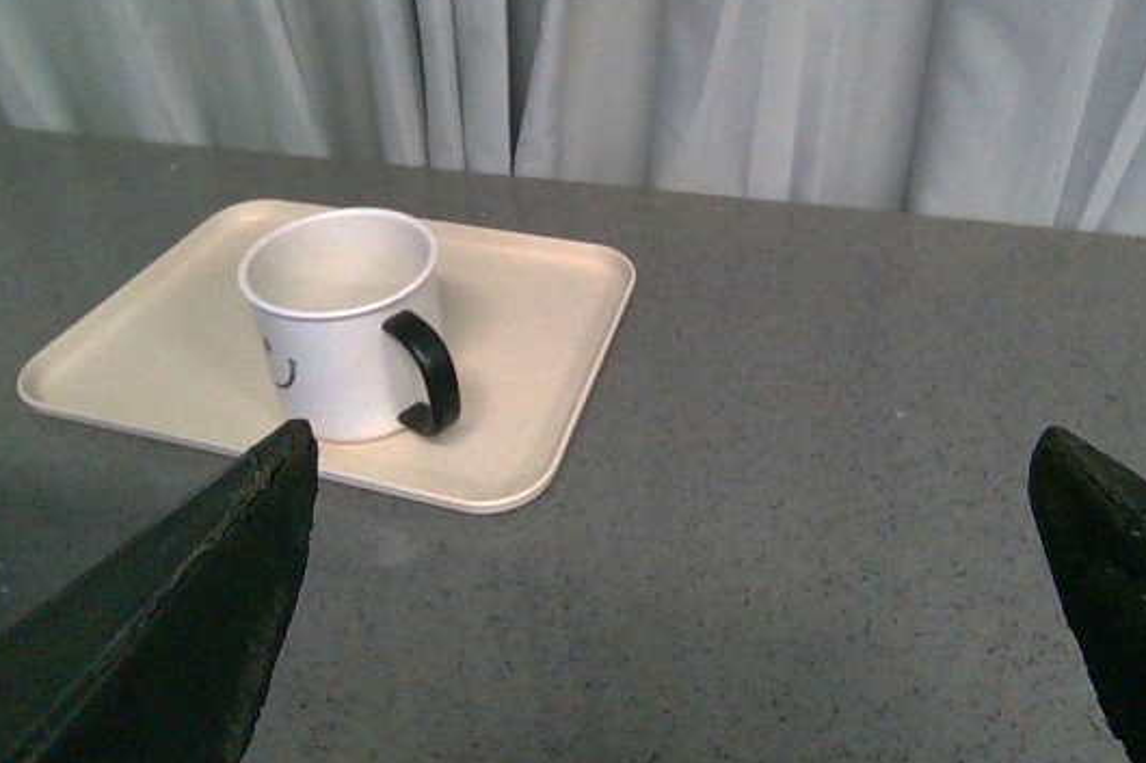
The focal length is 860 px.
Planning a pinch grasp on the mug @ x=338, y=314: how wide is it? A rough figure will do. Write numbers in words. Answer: Nine centimetres.
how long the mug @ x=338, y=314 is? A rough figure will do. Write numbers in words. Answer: Twelve centimetres.
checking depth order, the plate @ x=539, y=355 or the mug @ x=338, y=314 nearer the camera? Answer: The mug.
